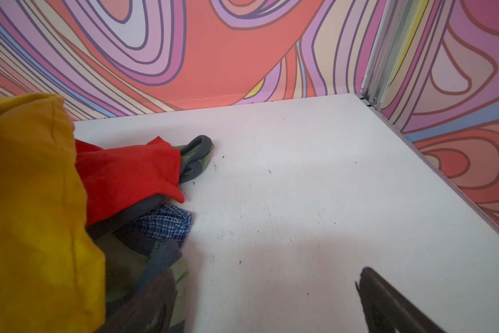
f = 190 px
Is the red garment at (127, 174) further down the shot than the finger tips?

no

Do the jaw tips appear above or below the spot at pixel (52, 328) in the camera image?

above

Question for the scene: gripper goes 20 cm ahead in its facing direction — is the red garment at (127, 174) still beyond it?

no

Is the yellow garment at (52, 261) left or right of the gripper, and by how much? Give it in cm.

left: 11 cm

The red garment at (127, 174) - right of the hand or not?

no

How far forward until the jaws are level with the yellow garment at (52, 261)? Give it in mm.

9 mm

